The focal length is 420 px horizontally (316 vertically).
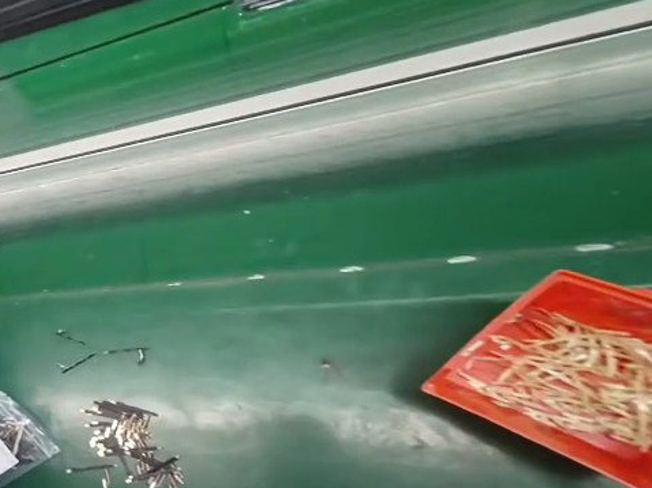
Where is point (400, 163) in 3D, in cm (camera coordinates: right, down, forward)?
(6.2, -10.4, 56.1)

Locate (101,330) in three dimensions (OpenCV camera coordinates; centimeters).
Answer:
(-19.7, 11.5, 40.2)

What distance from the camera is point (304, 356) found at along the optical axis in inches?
16.53

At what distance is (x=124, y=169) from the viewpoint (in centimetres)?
55.1

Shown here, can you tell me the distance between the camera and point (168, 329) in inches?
16.31

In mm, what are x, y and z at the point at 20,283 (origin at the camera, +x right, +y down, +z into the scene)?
(-322, 53, 430)

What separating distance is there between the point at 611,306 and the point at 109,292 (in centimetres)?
37.6

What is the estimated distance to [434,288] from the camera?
18.56 inches

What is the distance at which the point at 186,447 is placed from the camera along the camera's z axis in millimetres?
354

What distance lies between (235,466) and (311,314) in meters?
0.187

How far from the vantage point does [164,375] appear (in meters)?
0.389

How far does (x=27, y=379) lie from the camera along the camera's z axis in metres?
0.360

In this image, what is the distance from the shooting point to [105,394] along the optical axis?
1.204ft

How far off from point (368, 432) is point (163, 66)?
0.684 m

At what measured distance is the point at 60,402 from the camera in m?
0.353
